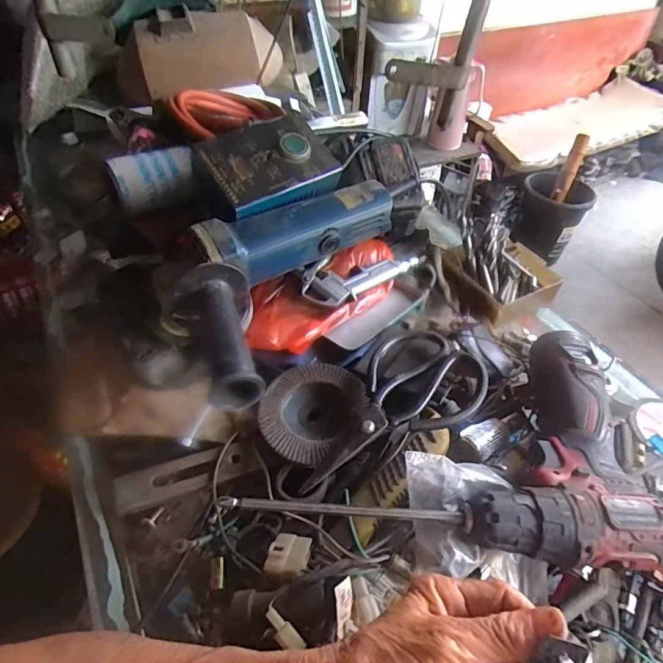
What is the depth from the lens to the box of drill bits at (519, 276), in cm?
53.6
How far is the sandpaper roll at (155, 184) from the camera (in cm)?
56.2
